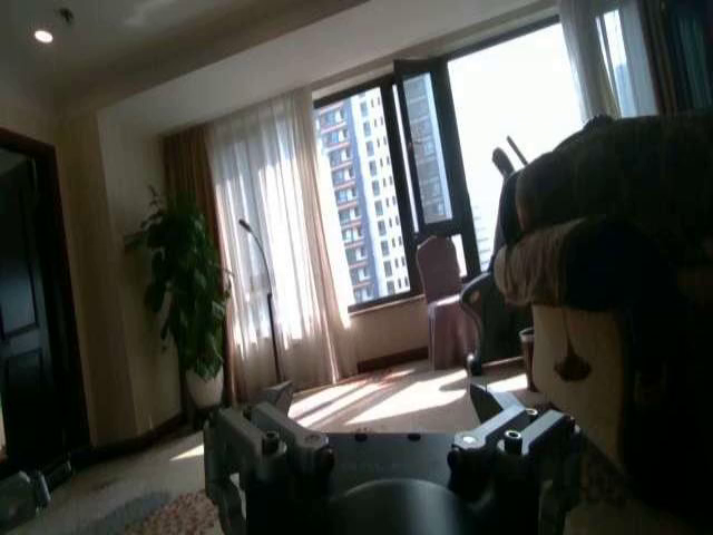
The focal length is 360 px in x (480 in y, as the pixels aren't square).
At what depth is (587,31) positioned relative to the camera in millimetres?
3413

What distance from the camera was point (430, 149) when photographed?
12.661 ft

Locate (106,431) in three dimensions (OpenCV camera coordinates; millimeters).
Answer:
(-2226, 1038, 3174)

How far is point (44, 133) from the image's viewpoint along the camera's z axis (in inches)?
121.81

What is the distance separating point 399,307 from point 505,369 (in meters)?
1.31

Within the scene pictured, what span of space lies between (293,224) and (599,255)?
318.5cm

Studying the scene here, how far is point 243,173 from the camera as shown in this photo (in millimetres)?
4032

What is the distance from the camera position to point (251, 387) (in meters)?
3.87

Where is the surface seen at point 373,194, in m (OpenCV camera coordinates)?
(0.158, -0.659, 3.995)

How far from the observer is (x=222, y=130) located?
4.06 metres

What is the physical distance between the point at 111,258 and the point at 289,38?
6.855 feet

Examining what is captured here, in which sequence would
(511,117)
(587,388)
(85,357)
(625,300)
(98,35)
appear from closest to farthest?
(625,300) → (587,388) → (98,35) → (85,357) → (511,117)

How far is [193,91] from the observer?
331.2 cm

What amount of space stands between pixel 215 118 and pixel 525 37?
3.37 m

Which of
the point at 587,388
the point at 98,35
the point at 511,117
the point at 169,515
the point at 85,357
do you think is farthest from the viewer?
the point at 511,117

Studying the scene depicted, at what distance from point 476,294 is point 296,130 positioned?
2318 millimetres

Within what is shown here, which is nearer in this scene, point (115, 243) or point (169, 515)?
point (169, 515)

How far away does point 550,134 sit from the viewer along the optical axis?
3646 mm

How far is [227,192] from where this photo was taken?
4.06 meters

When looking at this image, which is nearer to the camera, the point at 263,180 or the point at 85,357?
the point at 85,357

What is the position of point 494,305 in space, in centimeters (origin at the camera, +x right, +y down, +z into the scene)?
(104.3, 18.2, 280.7)

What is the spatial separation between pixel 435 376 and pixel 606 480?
1.78 m

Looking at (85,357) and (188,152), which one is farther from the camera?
(188,152)
